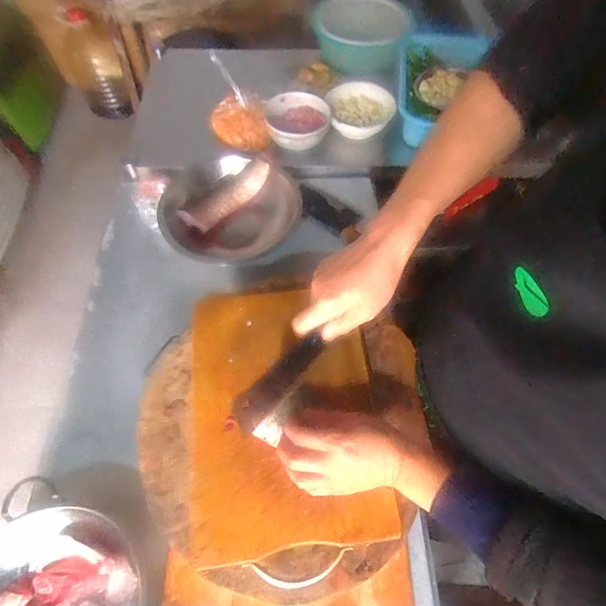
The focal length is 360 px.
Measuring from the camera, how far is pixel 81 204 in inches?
67.53

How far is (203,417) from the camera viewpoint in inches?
19.48

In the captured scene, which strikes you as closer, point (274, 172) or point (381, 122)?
point (274, 172)

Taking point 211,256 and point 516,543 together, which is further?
point 211,256

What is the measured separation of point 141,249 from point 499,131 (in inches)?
24.73

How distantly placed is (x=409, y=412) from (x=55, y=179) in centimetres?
174.8

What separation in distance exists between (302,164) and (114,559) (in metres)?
0.768

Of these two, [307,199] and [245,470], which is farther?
[307,199]

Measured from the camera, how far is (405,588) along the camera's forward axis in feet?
1.624

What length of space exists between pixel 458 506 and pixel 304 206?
2.084ft

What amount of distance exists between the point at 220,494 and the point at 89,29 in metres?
1.512

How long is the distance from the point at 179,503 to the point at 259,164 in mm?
627

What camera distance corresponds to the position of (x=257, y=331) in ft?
1.804

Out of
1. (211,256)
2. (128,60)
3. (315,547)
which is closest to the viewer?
(315,547)

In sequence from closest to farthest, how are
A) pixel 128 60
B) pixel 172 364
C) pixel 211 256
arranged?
pixel 172 364 < pixel 211 256 < pixel 128 60

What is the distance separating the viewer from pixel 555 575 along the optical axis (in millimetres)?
293

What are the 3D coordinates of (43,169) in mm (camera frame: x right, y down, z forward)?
(-1082, -558, 1518)

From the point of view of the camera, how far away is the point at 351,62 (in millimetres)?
1030

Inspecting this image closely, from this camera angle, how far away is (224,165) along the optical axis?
75.6 cm

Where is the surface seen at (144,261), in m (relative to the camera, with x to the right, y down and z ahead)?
(-0.313, -0.082, 0.717)

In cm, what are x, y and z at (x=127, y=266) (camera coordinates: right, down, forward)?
(-33.9, -6.9, 70.2)

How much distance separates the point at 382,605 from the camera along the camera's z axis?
19.33 inches

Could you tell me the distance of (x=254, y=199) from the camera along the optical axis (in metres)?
0.783
